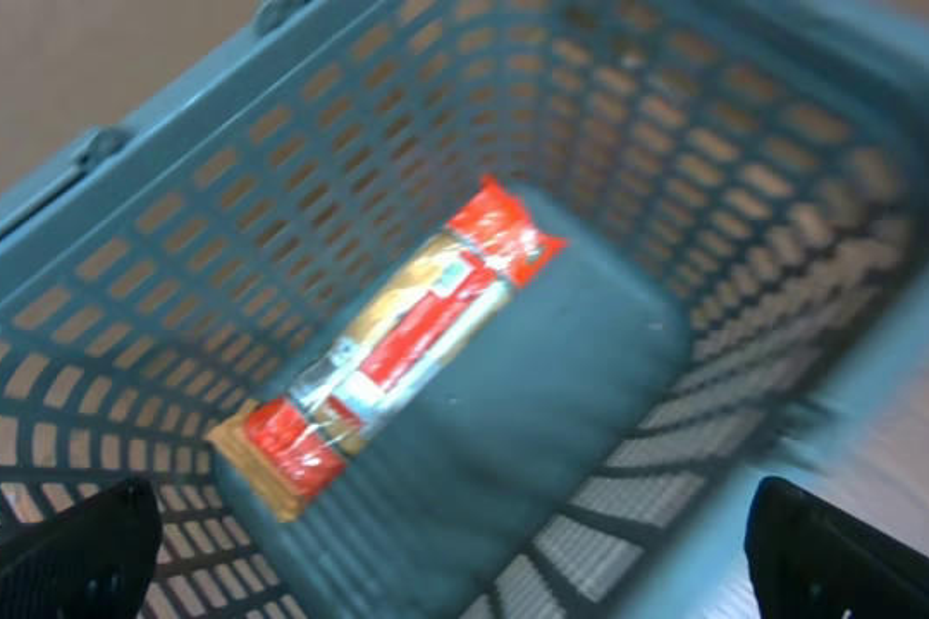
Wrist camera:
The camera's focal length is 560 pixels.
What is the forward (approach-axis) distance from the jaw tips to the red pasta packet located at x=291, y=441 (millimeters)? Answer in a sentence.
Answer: The fingertips would draw even with the red pasta packet located at x=291, y=441 after a forward move of 254 mm.
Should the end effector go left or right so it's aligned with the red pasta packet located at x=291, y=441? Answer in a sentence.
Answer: Compared with the jaws, the red pasta packet located at x=291, y=441 is off to the left.
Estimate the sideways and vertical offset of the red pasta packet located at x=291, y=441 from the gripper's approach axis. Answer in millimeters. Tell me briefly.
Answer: Move 112 mm to the left and 193 mm down.
